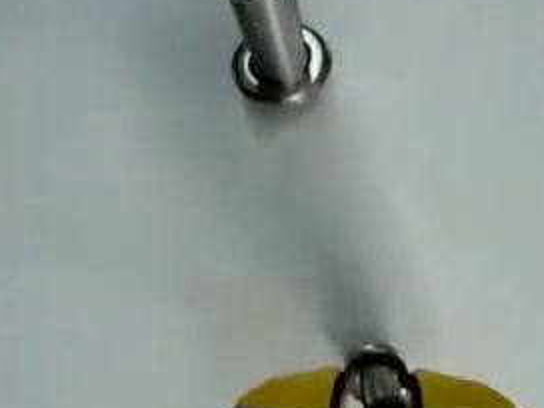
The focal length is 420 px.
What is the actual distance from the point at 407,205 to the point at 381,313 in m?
0.039

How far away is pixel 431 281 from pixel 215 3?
15.4cm

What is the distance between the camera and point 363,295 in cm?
14.1

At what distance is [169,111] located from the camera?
0.173 meters

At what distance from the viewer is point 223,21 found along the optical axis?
0.180m

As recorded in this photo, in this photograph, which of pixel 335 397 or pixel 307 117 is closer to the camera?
pixel 335 397

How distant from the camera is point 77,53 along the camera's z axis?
0.194 metres

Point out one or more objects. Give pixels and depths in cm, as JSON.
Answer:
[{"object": "large bolt", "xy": [269, 23], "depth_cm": 11.4}, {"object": "small bolt", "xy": [379, 383], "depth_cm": 11.9}]

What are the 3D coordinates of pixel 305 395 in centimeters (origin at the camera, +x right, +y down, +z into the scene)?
(0.6, 4.4, 9.0)

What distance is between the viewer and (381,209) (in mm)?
147

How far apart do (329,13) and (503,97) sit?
0.272 feet

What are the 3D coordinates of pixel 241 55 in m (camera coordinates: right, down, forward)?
(-0.013, -0.056, 0.154)

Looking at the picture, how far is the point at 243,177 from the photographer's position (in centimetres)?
16.0

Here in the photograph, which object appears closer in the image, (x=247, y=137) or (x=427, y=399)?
(x=427, y=399)

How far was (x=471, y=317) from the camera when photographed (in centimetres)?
13.2

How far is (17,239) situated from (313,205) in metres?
0.141

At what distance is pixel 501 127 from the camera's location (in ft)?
0.475
